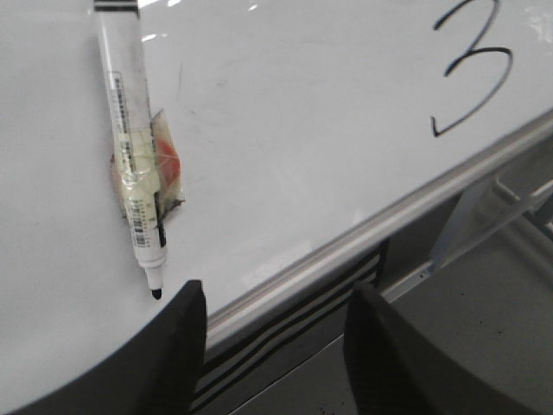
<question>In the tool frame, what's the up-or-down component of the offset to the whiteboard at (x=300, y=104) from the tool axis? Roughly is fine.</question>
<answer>Up 35mm.</answer>
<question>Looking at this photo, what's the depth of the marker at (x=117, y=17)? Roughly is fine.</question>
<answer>156mm.</answer>
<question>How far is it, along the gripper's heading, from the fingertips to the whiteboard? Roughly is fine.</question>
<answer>130mm.</answer>
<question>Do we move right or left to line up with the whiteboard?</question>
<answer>Right.</answer>
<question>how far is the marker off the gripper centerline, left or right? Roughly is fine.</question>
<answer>Left 56mm.</answer>
